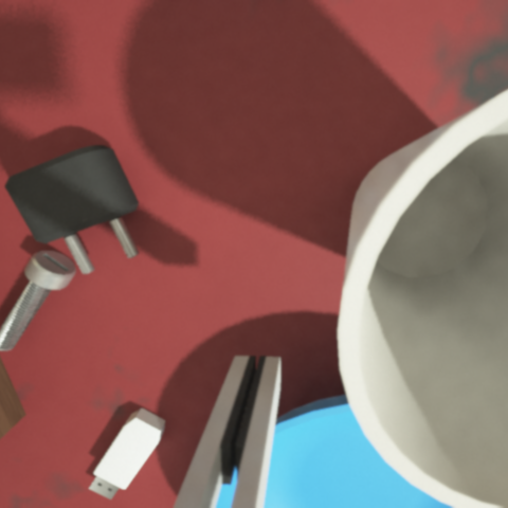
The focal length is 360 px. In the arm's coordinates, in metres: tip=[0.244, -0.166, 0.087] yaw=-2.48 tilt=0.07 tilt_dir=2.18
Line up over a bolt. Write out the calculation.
Bolt: pixel (43, 278)
Going straight down, the gripper lands at: (273, 304)
Gap right in the picture ≈ -0.082 m
Gap up in the picture ≈ 0.015 m
Picture right, in the arm's axes = (cos(yaw), sin(yaw)) = (cos(-2.48), sin(-2.48)) = (-0.789, -0.614)
Picture up, in the arm's axes = (-sin(yaw), cos(yaw)) = (0.614, -0.789)
Move = gap right * picture right + gap up * picture up = -0.082 * (-0.789, -0.614) + 0.015 * (0.614, -0.789) = (0.074, 0.039) m
Target = tip + move = (0.244, -0.166) + (0.074, 0.039) = (0.318, -0.127) m
Distance to move = sqrt(0.074^2 + 0.039^2) = 0.084 m
Already lined up (within 0.02 m)? 0.084 >= 0.02, so no
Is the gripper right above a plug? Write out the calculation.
Plug: pixel (75, 199)
Going straight down, the gripper lands at: (273, 304)
Gap right in the picture ≈ -0.063 m
Gap up in the picture ≈ 0.044 m
Picture right, in the arm's axes = (cos(yaw), sin(yaw)) = (cos(-2.48), sin(-2.48)) = (-0.789, -0.614)
Picture up, in the arm's axes = (-sin(yaw), cos(yaw)) = (0.614, -0.789)
Move = gap right * picture right + gap up * picture up = -0.063 * (-0.789, -0.614) + 0.044 * (0.614, -0.789) = (0.077, 0.004) m
Target = tip + move = (0.244, -0.166) + (0.077, 0.004) = (0.321, -0.162) m
Distance to move = sqrt(0.077^2 + 0.004^2) = 0.077 m
Lined up (within 0.02 m)? 0.077 >= 0.02, so no
